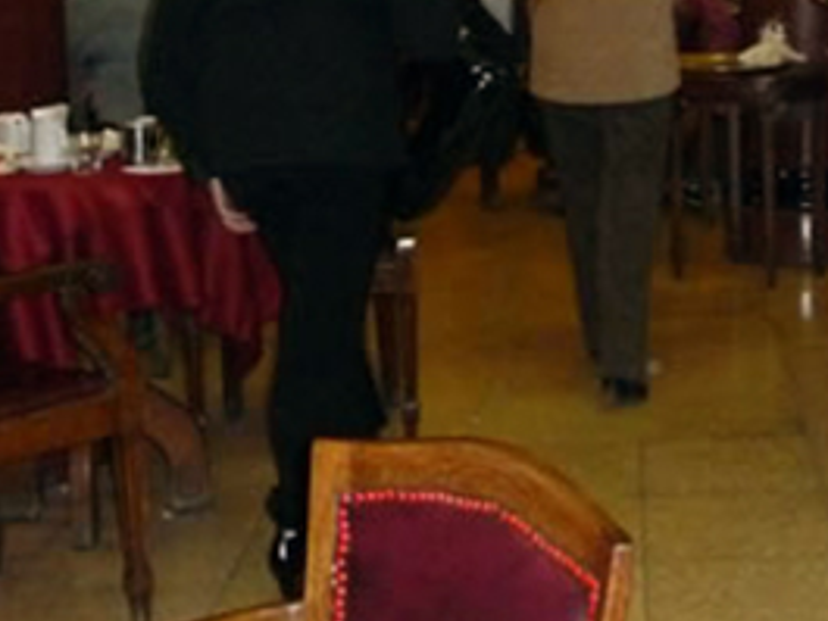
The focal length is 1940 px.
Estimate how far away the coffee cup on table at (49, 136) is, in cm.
468.8
